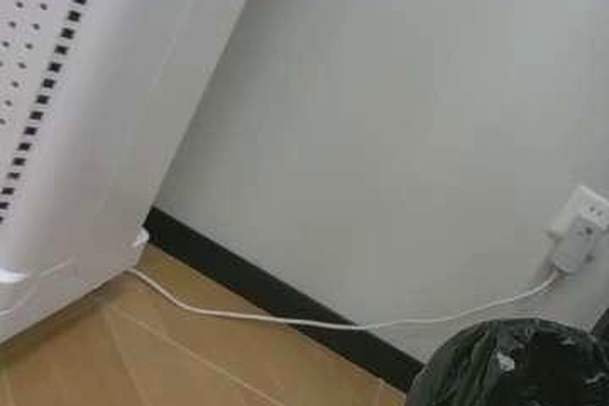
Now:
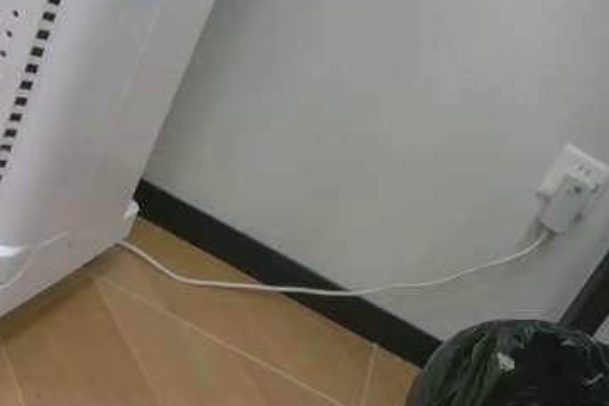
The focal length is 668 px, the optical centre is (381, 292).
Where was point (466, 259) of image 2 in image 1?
[475, 297]
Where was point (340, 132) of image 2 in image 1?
[352, 167]
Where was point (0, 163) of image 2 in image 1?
[8, 190]
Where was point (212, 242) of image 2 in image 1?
[221, 272]
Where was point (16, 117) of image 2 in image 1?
[25, 146]
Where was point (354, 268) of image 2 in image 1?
[362, 302]
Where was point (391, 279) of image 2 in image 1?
[399, 315]
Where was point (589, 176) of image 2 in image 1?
[601, 217]
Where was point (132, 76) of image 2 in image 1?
[145, 108]
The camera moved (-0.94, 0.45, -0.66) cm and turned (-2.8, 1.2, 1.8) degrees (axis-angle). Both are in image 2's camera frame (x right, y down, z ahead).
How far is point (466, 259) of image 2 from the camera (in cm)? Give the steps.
Match in image 1: (475, 297)
Lens distortion: small
Without the rotation = (475, 297) rotated by (2.8, -1.2, -1.8) degrees = (460, 262)
Shift in x = 460 - 466 = -6 px, too small to triangulate
Depth by eye ≈ 107.3 cm
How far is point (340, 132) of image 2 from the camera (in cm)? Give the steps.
Match in image 1: (352, 167)
Lens distortion: small
Without the rotation = (352, 167) rotated by (2.8, -1.2, -1.8) degrees = (333, 134)
Shift in x = 333 - 340 = -7 px, too small to triangulate
Depth by eye ≈ 102.5 cm
